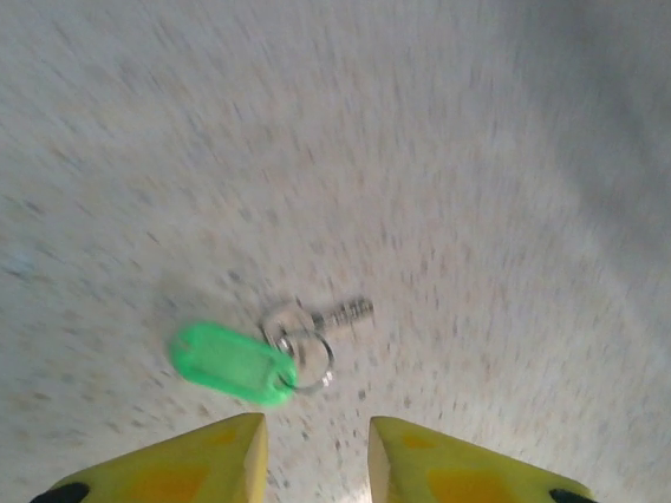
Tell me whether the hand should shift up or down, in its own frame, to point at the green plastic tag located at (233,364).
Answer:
Down.
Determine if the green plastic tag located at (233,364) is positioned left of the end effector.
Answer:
Yes.
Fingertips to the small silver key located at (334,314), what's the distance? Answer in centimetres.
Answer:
10.6 cm.
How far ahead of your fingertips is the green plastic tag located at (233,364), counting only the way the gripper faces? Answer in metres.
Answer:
0.068 m.
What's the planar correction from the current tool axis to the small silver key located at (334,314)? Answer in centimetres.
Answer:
0.7 cm to the right; 3.4 cm down.
